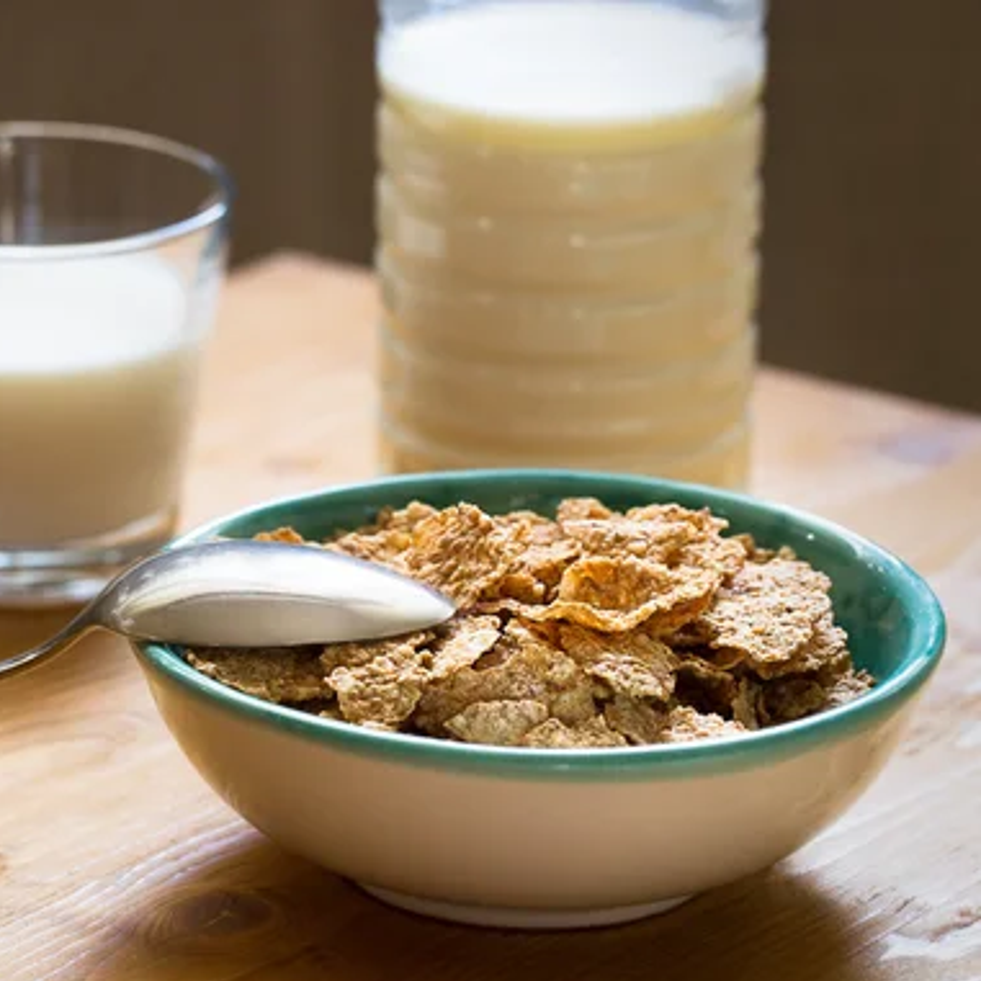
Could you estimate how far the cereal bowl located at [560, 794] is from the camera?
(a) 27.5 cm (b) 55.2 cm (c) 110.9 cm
(b)
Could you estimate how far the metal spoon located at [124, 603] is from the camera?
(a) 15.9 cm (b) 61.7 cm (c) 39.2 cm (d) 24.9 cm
(b)
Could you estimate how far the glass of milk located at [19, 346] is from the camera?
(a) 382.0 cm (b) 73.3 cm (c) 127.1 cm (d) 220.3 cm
(b)
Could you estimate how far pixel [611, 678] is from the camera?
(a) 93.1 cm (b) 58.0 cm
(b)
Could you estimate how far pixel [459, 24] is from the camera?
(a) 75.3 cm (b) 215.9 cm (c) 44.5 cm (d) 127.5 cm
(a)
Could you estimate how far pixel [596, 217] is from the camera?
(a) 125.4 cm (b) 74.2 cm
(b)
